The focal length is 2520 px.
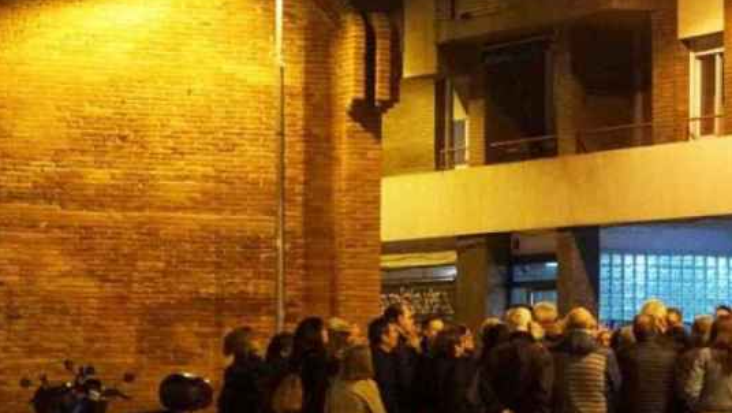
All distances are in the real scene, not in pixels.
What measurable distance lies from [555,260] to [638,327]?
857 inches

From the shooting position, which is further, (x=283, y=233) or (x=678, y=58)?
(x=678, y=58)

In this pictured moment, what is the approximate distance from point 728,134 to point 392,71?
20.9 ft

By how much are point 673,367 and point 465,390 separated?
1.70 meters

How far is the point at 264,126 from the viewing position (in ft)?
107

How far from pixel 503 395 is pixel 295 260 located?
13.4m

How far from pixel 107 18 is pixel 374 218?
15.0ft

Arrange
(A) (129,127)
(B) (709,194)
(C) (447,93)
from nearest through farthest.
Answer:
(A) (129,127) < (B) (709,194) < (C) (447,93)

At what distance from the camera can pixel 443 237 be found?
44.7 metres

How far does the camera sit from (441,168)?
4536 centimetres

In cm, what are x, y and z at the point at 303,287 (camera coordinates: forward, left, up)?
(3302, 81, -106)

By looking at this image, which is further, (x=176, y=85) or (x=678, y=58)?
(x=678, y=58)

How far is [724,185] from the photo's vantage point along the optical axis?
123ft

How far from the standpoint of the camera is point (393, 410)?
20.9 metres

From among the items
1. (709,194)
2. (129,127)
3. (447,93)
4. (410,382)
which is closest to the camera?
(410,382)

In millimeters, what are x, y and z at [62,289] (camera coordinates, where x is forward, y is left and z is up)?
(31239, 3767, -1024)

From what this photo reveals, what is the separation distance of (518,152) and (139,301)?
13.0m

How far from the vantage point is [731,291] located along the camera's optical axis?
135 ft

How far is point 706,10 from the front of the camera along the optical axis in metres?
37.6

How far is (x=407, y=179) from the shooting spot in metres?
45.6

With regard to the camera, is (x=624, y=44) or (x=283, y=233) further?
(x=624, y=44)

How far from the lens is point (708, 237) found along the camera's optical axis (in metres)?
40.9

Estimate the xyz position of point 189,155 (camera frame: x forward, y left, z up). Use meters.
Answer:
(32.11, 2.25, 0.65)
